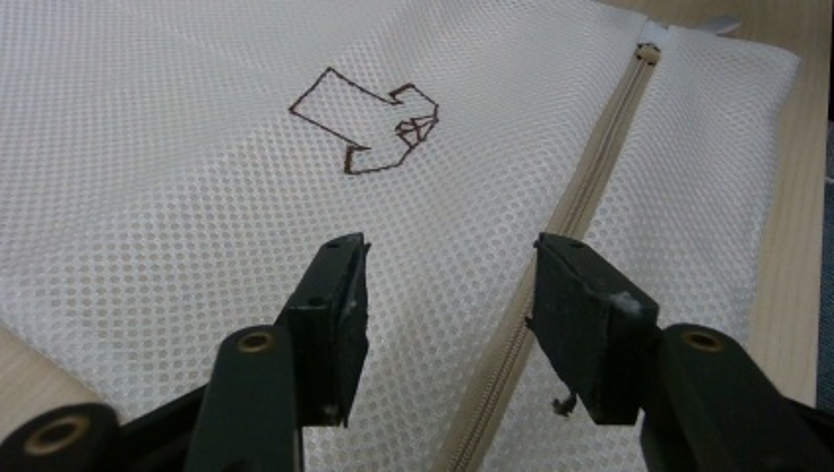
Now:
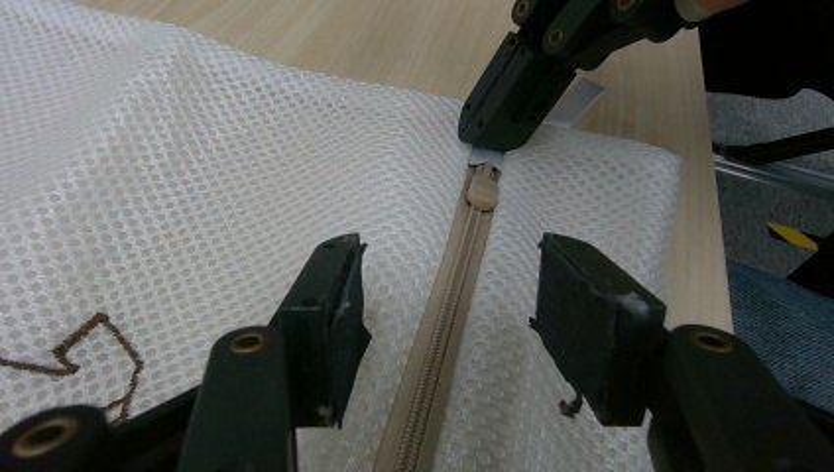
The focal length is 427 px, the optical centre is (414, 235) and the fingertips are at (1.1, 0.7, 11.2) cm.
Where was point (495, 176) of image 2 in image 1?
[655, 62]
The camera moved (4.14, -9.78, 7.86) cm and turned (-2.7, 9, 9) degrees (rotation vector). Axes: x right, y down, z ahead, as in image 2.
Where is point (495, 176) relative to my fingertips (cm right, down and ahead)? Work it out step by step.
Match in image 1: (655, 62)
Lens distortion: small
With the camera's turn undone = (655, 62) rotated by (2.7, -9, -9) degrees = (548, 22)
Disparity in y = 22 - 176 = -154 px
Pixels from centre = 22 - 235 = -213 px
Depth = (focal length * move down - pixels from centre * move ahead) / disparity = (427 * (-9.78) - (-213) * 7.86) / (-154) = (-4176.06 - (-1674.18)) / (-154) = -2501.88 / (-154) = 16.2 cm
Right of the camera = (x - centre x) * depth / focal length = (495 - 414) * 16.2 / 427 = 3.1 cm
Down from the camera = (y - centre y) * depth / focal length = (176 - 235) * 16.2 / 427 = -2.2 cm
Offset = (right, down, depth) - fingertips = (3.1, -2.2, 16.2) - (1.1, 0.7, 11.2) = (2.0, -2.9, 5.0) cm
If I closed now, would that point be between the fingertips? no
